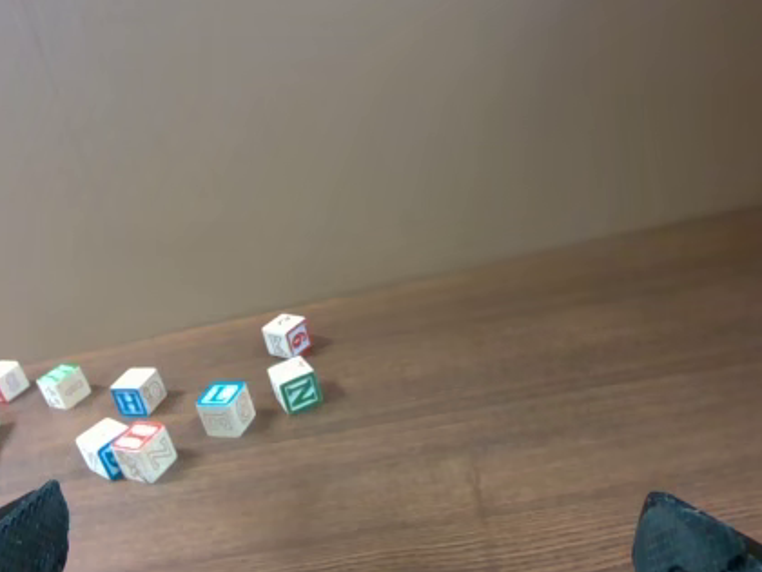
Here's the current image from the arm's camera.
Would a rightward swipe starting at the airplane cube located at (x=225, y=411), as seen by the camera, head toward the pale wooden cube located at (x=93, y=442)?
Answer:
no
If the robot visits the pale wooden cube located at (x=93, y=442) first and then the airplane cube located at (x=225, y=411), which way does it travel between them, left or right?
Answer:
right
